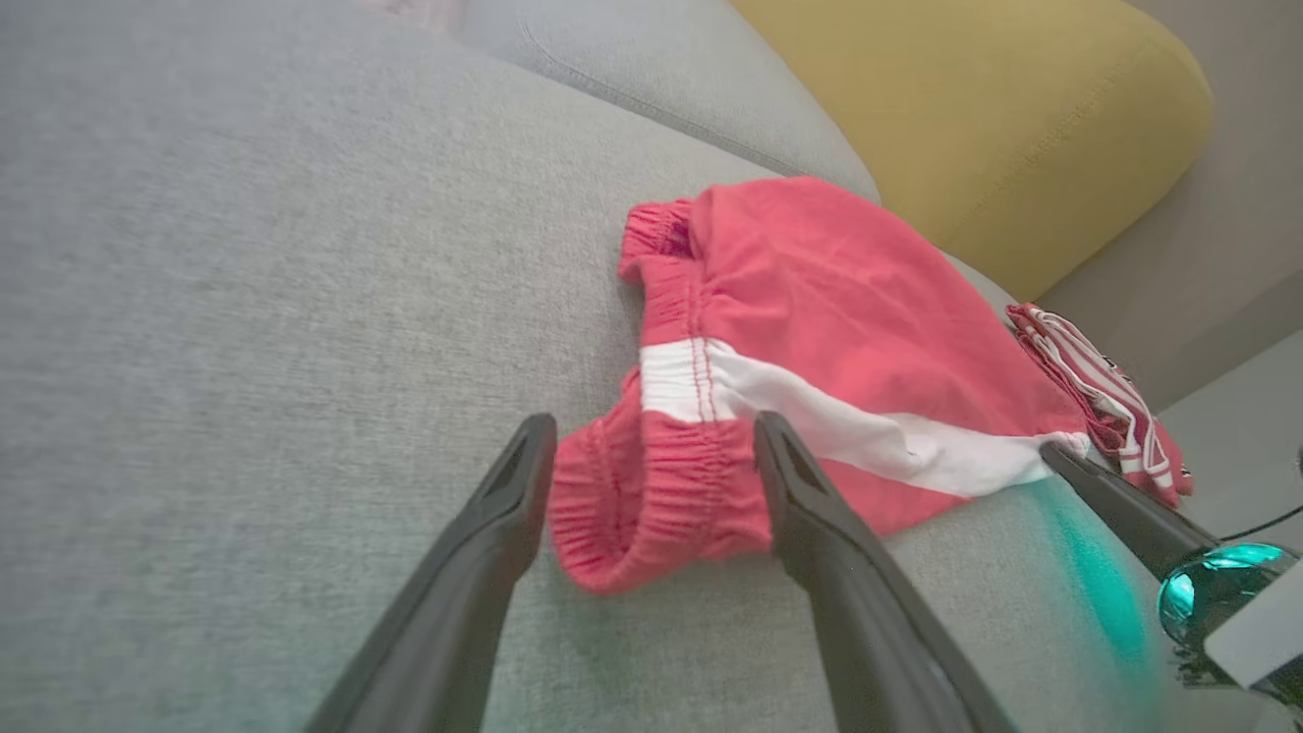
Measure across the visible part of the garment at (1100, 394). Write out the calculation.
Physical span ≈ 17.9 cm
Edges: (1031, 303), (1179, 500)
Span in pixels = √((1179 - 1031)² + (500 - 303)²) = 246 px
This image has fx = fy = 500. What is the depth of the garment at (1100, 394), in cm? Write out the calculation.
Distance from the camera = focal length · physical span / span in pixels = 500 · 17.9 / 246 = 36.4 cm
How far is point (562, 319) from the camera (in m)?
0.18
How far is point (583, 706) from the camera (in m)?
0.12
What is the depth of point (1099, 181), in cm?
63.6
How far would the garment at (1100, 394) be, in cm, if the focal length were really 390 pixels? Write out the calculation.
Distance from the camera = focal length · physical span / span in pixels = 390 · 17.9 / 246 = 28.4 cm
